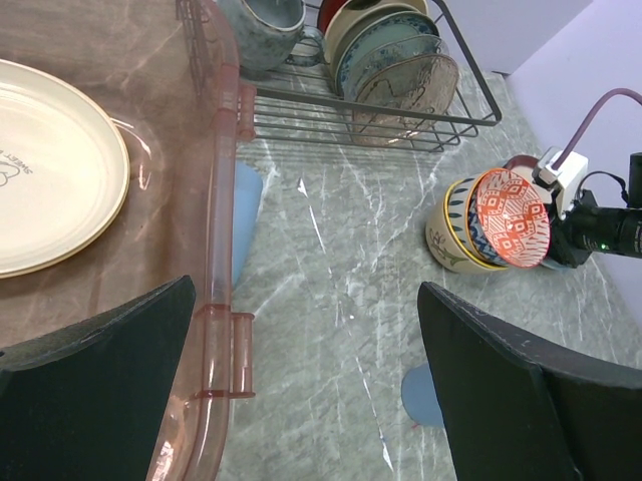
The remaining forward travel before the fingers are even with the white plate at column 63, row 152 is 19 cm.
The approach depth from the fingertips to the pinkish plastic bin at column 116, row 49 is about 36 cm.
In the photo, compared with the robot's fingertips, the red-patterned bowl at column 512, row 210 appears higher.
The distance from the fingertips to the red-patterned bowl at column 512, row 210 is 43 cm.
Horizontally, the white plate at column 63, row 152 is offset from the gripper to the left.
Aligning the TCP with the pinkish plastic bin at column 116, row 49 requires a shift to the left.
